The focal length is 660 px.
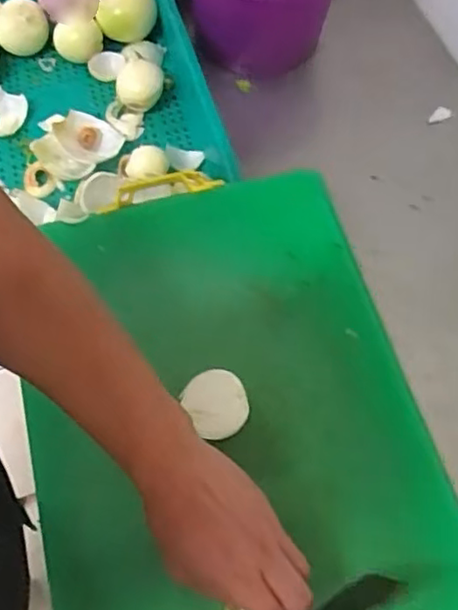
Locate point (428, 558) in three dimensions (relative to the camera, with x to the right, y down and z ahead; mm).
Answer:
(163, 208, 589)

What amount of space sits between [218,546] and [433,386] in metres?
0.373

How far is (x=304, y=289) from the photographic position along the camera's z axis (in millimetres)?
679

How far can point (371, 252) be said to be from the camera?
0.810 metres

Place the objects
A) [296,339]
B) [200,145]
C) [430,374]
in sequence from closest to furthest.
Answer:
[296,339] → [430,374] → [200,145]

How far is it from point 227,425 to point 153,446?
5.59 inches

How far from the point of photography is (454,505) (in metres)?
0.611

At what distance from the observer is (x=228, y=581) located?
1.599 ft

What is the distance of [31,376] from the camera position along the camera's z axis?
0.452 meters

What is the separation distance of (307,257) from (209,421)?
19.9 cm

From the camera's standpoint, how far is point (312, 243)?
68.9 cm

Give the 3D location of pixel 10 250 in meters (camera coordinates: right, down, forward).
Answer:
(-0.136, -0.034, 0.397)

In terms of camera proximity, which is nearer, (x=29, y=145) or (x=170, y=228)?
(x=170, y=228)

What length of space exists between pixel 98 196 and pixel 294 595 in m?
0.518

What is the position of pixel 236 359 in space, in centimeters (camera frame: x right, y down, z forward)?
(0.6, 5.2, 64.9)

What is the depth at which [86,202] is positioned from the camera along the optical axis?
817 mm

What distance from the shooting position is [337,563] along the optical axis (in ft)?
1.946

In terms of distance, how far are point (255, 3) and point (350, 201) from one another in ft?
0.910

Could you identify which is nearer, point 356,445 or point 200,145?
point 356,445

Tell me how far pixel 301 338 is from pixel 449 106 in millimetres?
450

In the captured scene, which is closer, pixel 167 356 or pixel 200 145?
pixel 167 356

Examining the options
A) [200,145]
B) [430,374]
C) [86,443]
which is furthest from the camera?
[200,145]

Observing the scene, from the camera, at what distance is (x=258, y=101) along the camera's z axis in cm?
92.2
